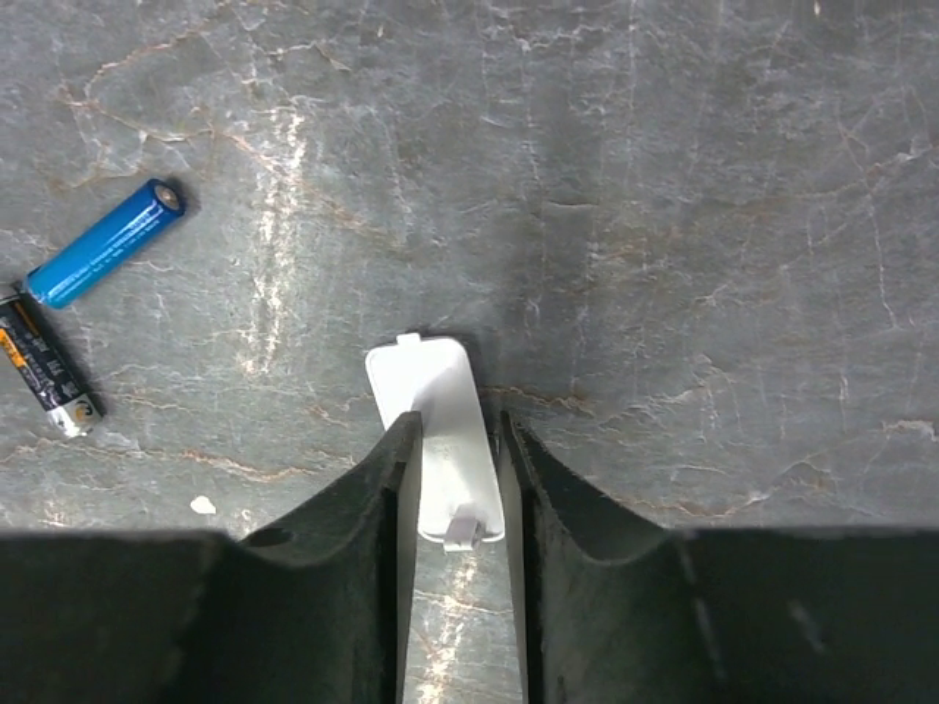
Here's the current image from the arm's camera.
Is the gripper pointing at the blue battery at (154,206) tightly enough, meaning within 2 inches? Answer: No
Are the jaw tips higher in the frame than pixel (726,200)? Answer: No
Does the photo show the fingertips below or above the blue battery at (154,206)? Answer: Below
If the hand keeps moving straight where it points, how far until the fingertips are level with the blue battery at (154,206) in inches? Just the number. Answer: 1.1
